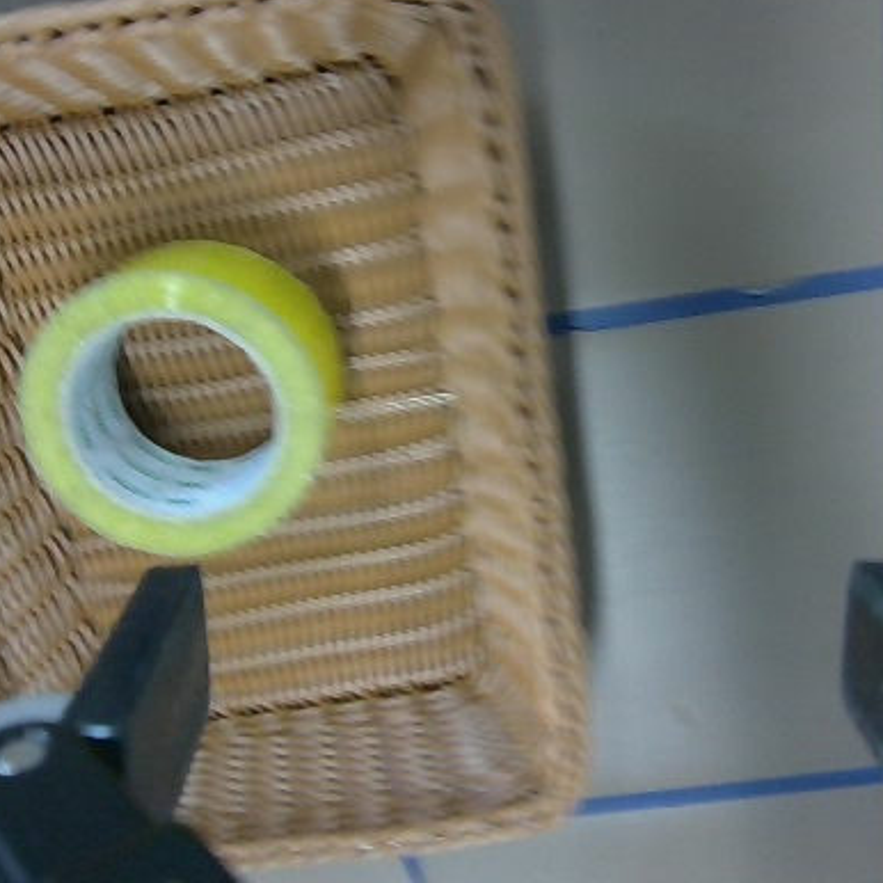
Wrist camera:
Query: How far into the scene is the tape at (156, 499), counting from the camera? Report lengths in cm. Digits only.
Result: 40.7
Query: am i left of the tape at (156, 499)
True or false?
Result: False.
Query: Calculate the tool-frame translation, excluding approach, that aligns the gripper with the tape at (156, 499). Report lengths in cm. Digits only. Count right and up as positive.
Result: (-12.7, -7.6)
